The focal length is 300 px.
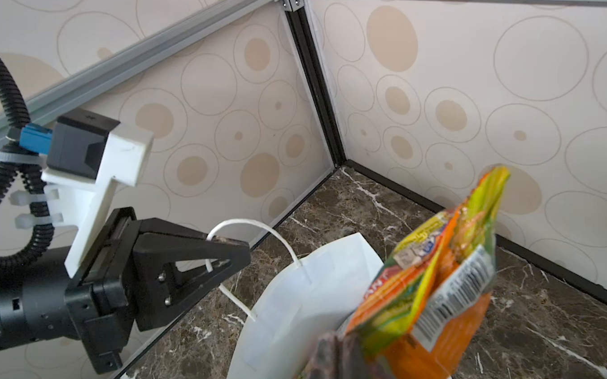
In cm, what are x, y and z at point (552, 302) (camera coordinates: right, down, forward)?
(40.0, 16.9, 43.9)

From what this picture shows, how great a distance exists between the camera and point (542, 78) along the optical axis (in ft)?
1.121

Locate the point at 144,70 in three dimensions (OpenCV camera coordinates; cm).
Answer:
(-24.7, -17.9, 50.9)

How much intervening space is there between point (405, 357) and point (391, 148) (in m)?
0.615

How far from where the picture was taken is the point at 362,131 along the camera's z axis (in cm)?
71.3

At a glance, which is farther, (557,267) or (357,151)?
(357,151)

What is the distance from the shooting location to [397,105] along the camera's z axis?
1.862 feet

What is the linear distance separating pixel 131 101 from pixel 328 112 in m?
0.415

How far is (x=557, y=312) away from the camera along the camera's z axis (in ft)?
1.409

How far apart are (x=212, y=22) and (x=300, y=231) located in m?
0.426

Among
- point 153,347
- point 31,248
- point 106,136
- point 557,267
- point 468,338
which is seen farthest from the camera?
point 153,347

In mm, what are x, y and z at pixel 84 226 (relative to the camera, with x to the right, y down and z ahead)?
(-132, 21, 202)

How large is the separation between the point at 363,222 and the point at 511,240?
29.5 cm

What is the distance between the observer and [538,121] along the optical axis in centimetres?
37.7

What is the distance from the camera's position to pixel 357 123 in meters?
0.709

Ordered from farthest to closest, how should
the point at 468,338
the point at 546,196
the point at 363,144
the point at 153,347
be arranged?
the point at 363,144
the point at 153,347
the point at 546,196
the point at 468,338

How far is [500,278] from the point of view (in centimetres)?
48.9

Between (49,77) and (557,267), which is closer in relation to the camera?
(49,77)

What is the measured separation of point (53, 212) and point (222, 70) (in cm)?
43.2

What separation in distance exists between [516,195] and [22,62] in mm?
742

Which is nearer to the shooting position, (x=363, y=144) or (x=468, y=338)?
(x=468, y=338)

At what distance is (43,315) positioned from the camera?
212mm

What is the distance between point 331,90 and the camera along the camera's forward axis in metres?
0.709
